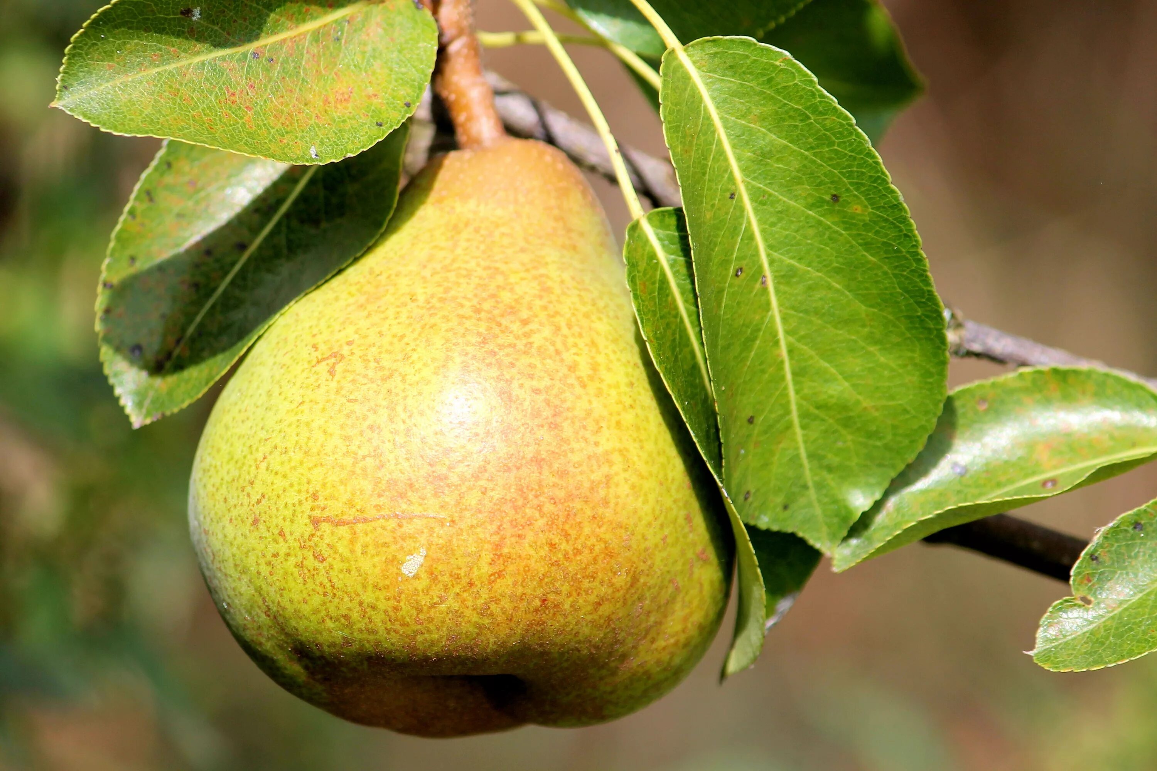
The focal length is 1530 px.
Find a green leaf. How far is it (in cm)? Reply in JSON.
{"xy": [801, 288], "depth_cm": 21.4}
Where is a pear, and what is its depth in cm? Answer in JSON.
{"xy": [462, 472], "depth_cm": 20.5}
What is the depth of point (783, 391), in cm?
21.5
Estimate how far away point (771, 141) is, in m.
0.214
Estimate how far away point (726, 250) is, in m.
0.215
